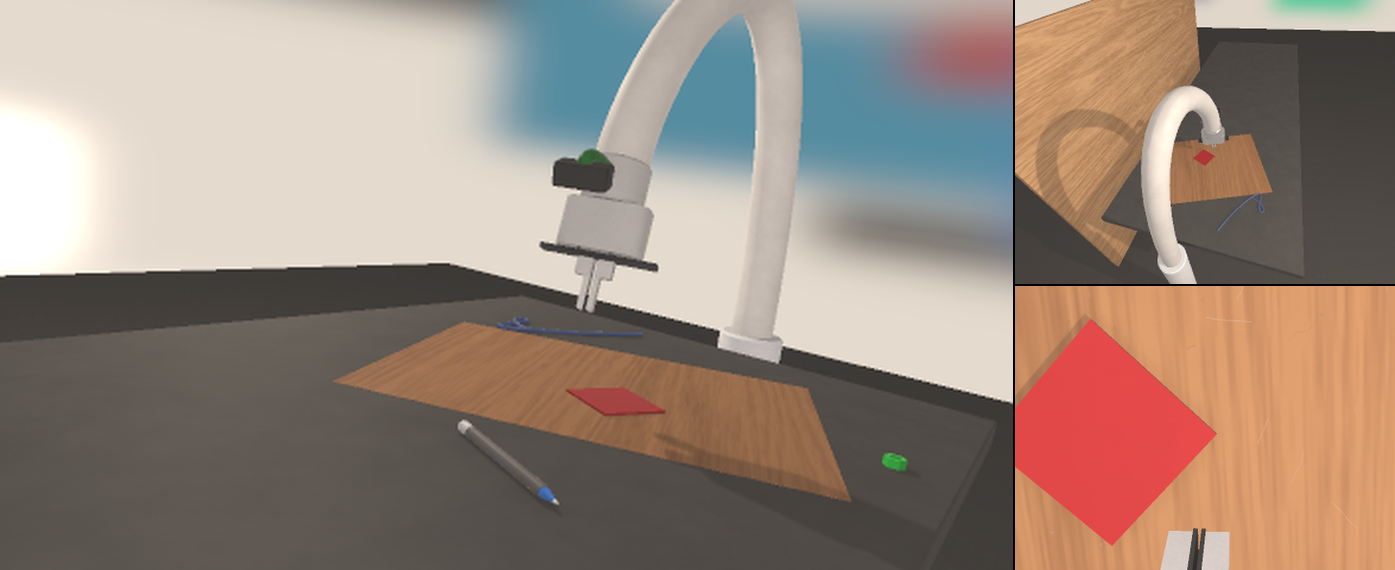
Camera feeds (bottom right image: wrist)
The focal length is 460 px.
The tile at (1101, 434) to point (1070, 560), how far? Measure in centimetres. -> about 6.3 centimetres
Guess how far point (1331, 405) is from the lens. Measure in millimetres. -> about 202 millimetres
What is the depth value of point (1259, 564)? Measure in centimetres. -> about 21.6 centimetres
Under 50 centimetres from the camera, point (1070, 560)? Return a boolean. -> true
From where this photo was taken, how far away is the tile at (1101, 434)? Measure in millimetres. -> about 207 millimetres
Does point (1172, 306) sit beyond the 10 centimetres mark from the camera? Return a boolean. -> true
